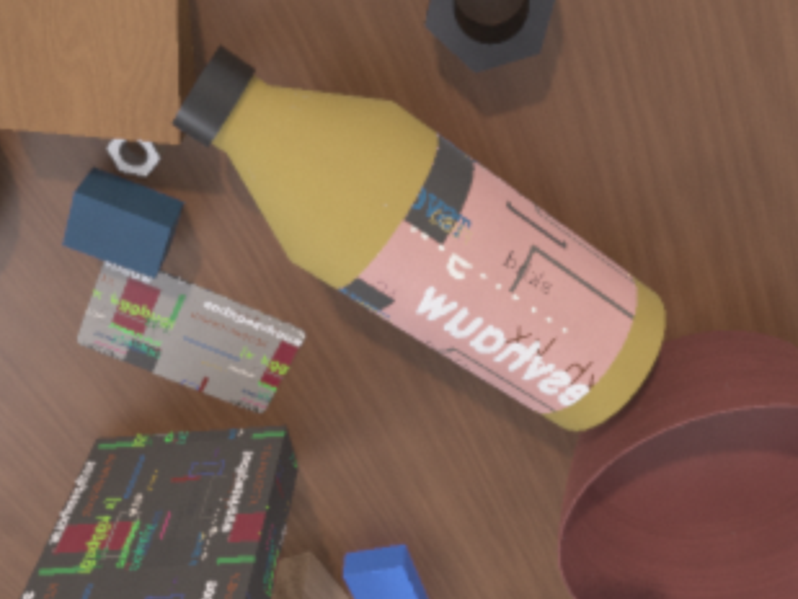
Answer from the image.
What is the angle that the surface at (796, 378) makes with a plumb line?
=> 13 deg
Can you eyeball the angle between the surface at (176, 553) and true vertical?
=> 0 deg
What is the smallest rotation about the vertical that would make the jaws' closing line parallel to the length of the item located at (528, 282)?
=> 38 deg
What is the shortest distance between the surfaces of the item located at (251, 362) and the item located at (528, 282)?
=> 59 millimeters
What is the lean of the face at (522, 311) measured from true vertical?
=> 68 deg
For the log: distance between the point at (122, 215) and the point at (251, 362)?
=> 92 millimeters
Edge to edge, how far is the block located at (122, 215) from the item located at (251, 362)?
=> 9 millimeters
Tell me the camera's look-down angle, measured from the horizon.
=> 56 deg
